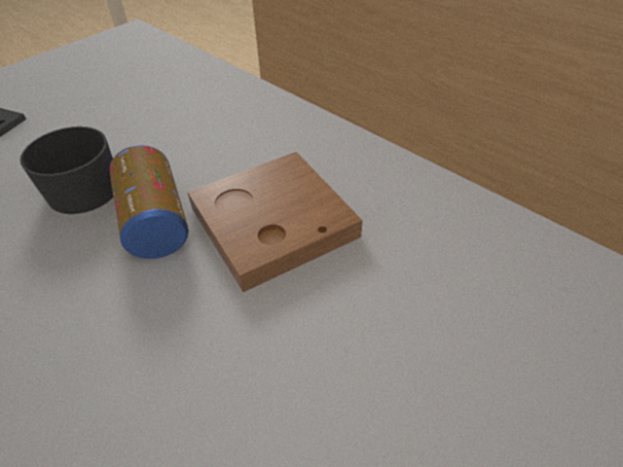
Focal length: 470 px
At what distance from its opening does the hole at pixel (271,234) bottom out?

0.8 cm.

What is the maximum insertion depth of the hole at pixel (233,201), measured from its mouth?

0.3 cm.

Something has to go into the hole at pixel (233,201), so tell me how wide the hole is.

4.2 cm.

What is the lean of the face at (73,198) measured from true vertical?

4 degrees.

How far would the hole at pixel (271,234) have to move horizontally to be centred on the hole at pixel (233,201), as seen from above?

6.8 cm.

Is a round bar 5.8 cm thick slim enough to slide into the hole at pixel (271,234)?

No.

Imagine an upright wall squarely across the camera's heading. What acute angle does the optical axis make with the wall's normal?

46 degrees.

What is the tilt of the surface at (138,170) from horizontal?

2 degrees.

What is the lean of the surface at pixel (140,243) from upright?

0 degrees.

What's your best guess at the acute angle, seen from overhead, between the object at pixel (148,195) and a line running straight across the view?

69 degrees.

